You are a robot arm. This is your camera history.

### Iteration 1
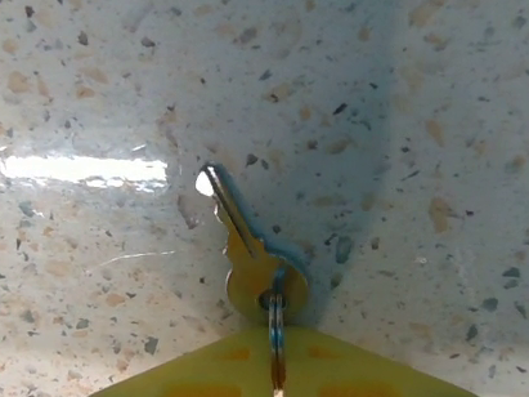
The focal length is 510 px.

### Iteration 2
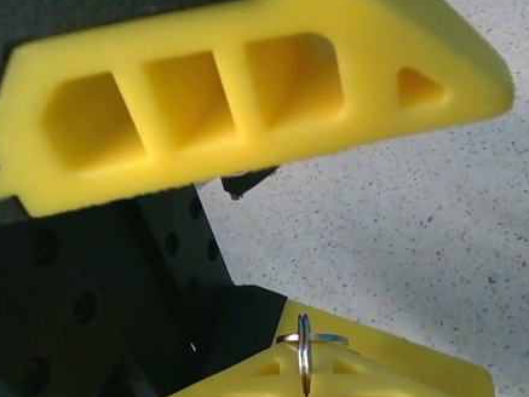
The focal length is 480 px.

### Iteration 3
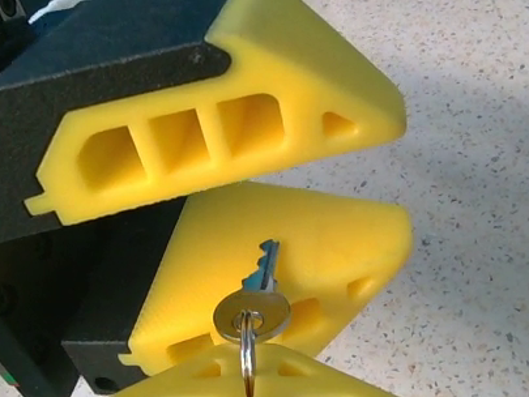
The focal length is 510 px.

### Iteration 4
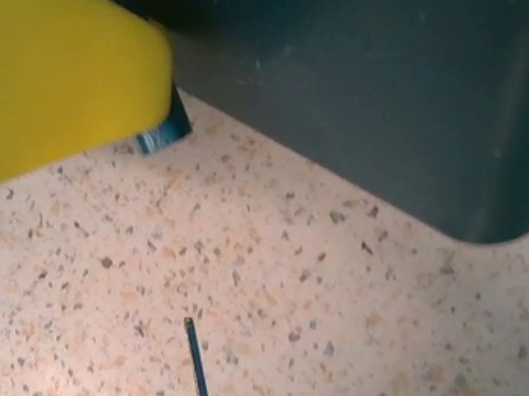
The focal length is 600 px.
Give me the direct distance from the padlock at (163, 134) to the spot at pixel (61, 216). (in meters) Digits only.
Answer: 0.098
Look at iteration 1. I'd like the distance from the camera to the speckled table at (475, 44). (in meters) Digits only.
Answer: 0.068
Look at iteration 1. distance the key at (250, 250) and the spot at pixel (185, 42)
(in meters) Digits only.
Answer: 0.035
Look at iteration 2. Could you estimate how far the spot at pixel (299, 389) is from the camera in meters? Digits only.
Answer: 0.073
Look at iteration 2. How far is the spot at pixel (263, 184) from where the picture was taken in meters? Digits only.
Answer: 0.447
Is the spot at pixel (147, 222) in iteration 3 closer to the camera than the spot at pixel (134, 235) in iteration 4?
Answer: Yes.
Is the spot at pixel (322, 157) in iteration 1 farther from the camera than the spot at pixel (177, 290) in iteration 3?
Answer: No.
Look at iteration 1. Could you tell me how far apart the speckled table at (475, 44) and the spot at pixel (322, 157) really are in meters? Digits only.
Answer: 0.027
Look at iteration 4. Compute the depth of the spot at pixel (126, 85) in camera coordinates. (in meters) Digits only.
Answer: 0.093
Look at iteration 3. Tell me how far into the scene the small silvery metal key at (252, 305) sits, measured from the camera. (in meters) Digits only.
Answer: 0.099
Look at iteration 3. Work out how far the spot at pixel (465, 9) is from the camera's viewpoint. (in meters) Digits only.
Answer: 0.426
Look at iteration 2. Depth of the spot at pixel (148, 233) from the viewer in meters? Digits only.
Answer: 0.114
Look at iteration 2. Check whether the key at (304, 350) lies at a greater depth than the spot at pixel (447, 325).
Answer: No.
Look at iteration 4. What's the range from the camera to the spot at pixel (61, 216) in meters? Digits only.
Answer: 0.188
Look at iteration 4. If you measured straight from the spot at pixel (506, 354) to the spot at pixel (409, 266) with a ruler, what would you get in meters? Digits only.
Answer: 0.031
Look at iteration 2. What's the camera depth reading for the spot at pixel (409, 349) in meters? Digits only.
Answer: 0.116
